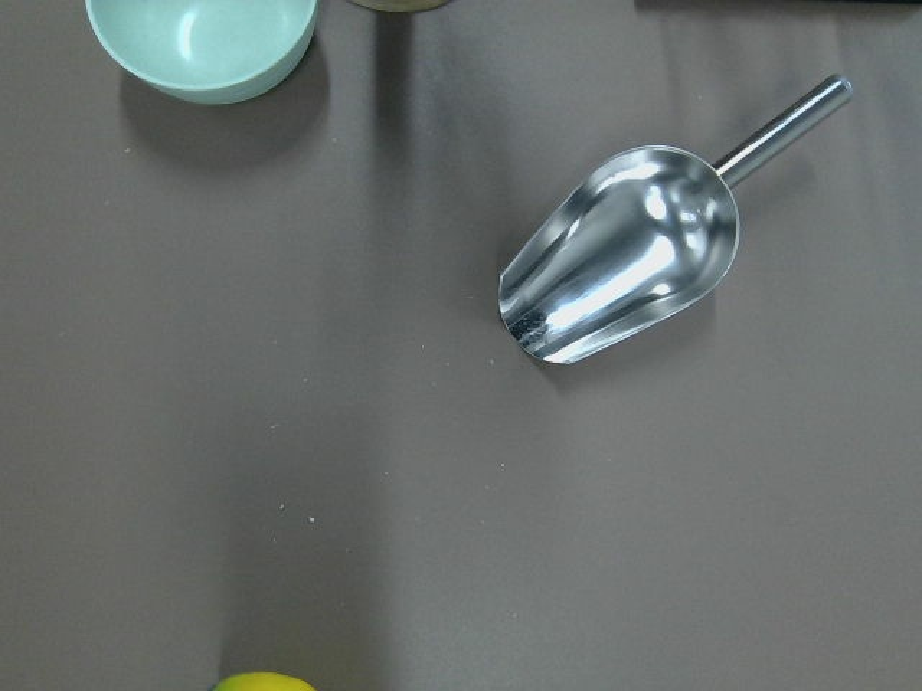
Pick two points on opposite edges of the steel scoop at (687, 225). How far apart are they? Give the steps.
Actual size ≈ 9.2 cm
Opposite edges: (647, 145), (717, 285)
Size in the image = √((717 − 647)² + (285 − 145)²) = 157 px
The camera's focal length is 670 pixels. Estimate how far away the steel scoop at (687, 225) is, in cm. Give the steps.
Depth = focal length × actual size / size in the image = 670 × 9.2 / 157 = 39.3 cm
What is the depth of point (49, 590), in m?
0.39
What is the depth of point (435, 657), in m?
0.39
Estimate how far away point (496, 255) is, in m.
0.42
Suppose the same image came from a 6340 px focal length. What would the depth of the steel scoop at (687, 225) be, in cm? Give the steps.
Depth = focal length × actual size / size in the image = 6340 × 9.2 / 157 = 371.5 cm
